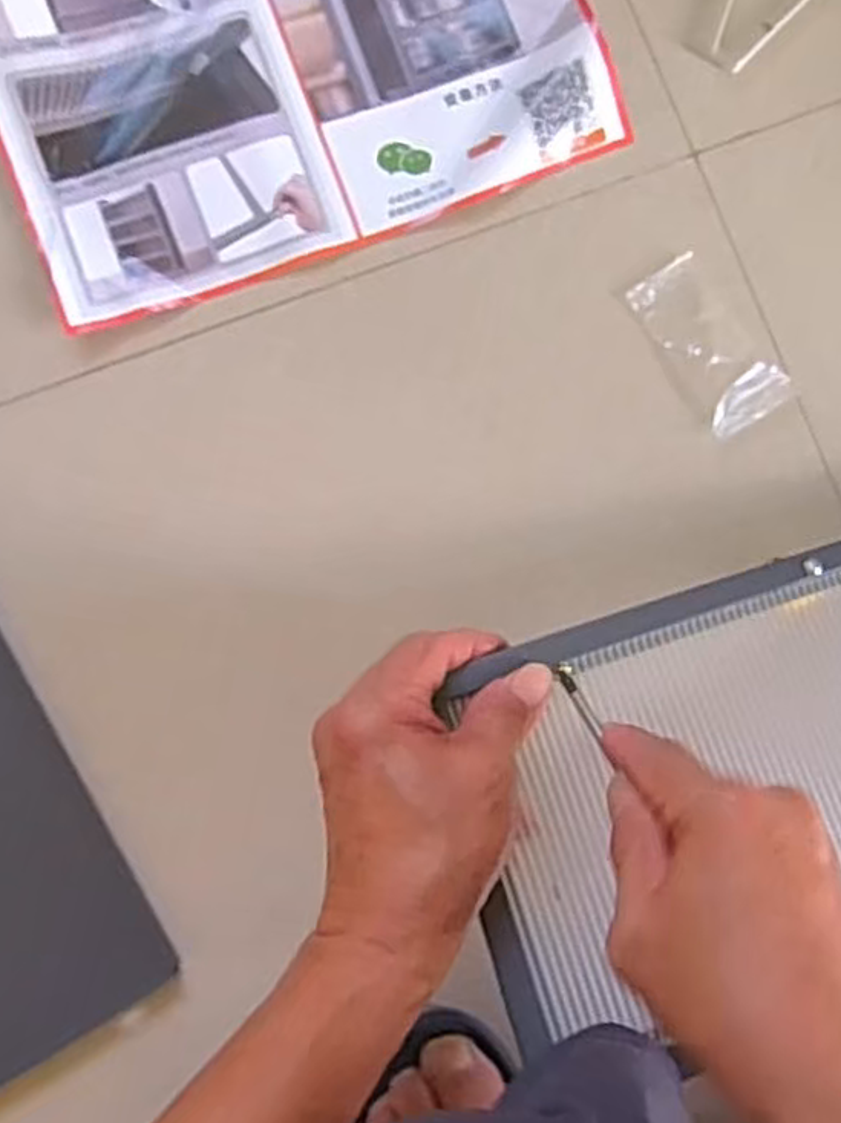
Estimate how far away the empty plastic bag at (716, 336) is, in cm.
47.7
